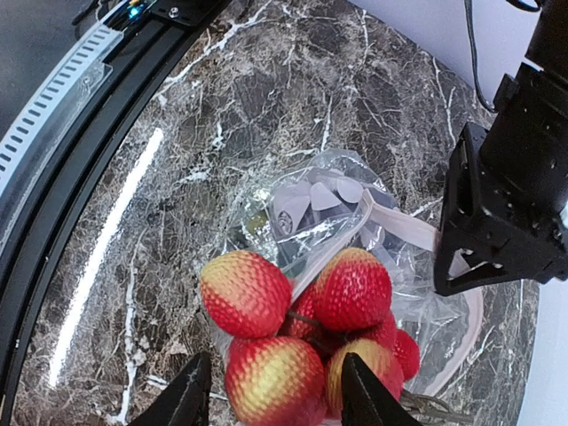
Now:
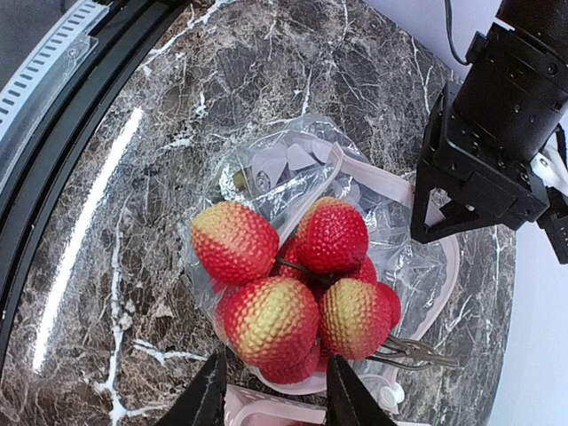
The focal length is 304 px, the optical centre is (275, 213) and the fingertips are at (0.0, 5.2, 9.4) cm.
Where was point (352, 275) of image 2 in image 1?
[369, 335]
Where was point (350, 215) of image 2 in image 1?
[373, 273]
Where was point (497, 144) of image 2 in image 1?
[528, 199]
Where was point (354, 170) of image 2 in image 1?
[384, 219]
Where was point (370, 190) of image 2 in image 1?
[399, 238]
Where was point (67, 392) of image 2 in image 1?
[79, 423]
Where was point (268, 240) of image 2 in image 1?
[277, 299]
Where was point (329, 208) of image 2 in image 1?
[352, 264]
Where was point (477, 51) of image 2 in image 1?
[508, 97]
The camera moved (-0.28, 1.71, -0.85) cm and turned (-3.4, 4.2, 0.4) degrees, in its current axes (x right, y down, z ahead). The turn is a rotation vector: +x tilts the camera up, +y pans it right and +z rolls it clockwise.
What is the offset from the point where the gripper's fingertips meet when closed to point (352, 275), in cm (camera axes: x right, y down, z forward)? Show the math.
Same point in image 1: (369, 335)
Lens distortion: too large to triangulate
Estimated depth ≈ 14.5 cm
Right of the camera ≈ 3.8 cm
Down from the camera ≈ 3.1 cm
Offset = (right, down, depth) − fingertips = (3.8, 3.1, 14.5) − (0.0, 5.2, 9.4) = (3.8, -2.1, 5.1) cm
Would closing now pinch that exact spot? no
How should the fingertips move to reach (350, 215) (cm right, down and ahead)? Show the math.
Same point in image 1: (373, 273)
Lens distortion: small
Corrected for the turn = (373, 273) rotated by (3.4, -4.2, -0.4) degrees = (348, 253)
Parallax in y = 253 − 215 = 38 px
Pixels from centre = 253 − 213 = 40 px
Depth = (focal length × move down − pixels from centre × move ahead) ÷ parallax = (304 × 1.71 − 40 × (-0.85)) ÷ 38 = (519.84 − (-34)) ÷ 38 = 553.84 ÷ 38 = 14.6 cm
Right of the camera = (x − centre x) × depth ÷ focal length = (350 − 275) × 14.6 ÷ 304 = 3.6 cm
Down from the camera = (y − centre y) × depth ÷ focal length = (215 − 213) × 14.6 ÷ 304 = 0.1 cm
Offset = (right, down, depth) − fingertips = (3.6, 0.1, 14.6) − (0.0, 5.2, 9.4) = (3.6, -5.1, 5.2) cm
Would closing now pinch that exact spot? no
